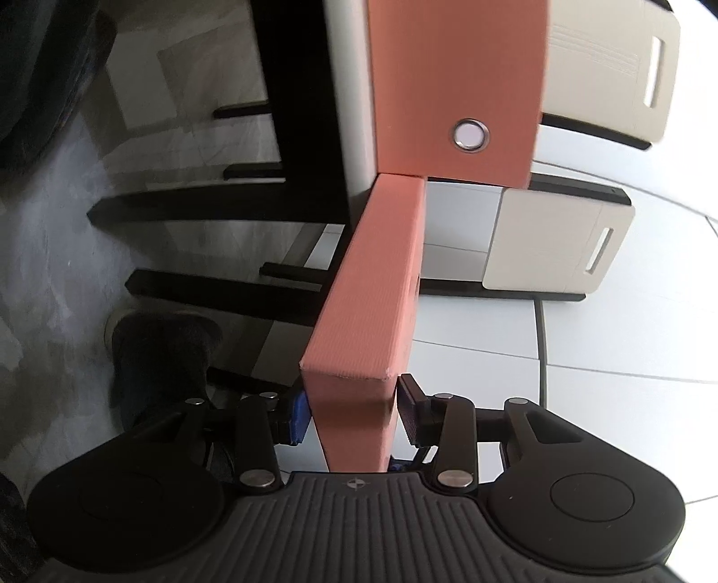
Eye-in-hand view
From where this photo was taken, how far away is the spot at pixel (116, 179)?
38 cm
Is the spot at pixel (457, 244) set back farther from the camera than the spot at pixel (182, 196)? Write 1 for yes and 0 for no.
1
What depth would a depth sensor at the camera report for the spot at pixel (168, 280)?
43 cm
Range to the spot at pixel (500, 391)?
66 cm
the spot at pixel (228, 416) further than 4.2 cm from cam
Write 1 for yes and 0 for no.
1
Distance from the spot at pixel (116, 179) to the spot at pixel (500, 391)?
81 cm
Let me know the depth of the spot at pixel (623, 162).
111 cm
